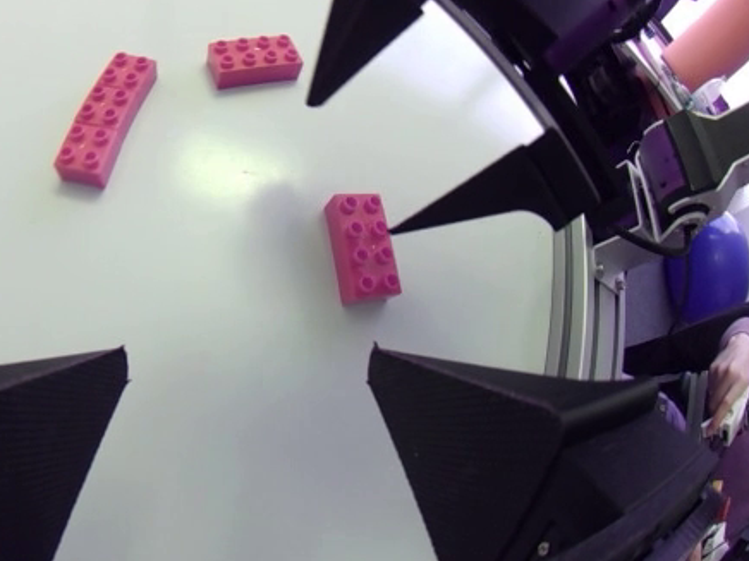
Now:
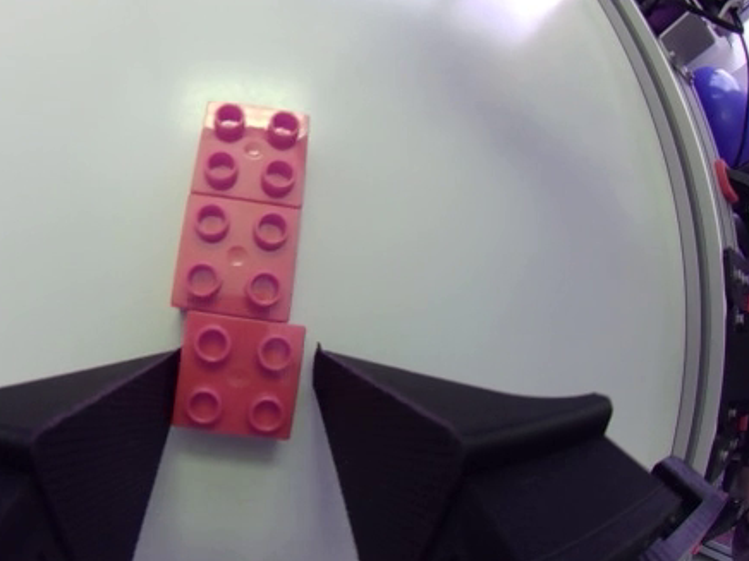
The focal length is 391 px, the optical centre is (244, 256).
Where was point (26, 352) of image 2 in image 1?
out of view
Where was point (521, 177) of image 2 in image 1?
[310, 405]
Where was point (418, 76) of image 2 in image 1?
[247, 314]
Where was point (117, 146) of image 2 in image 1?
[31, 327]
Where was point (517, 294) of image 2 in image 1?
[269, 484]
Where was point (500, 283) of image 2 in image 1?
[254, 475]
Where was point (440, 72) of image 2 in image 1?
[271, 311]
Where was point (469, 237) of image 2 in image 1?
[237, 441]
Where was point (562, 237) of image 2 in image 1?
[336, 453]
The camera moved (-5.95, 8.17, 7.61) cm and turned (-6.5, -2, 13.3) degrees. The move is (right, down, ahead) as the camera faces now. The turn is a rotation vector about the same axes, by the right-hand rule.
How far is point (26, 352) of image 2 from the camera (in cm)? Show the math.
In image 1: out of view, so can't triangulate
Depth by eye ≈ 11.3 cm
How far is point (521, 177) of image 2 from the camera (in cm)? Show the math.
In image 1: (310, 405)
Lens distortion: too large to triangulate
Depth by eye ≈ 13.4 cm
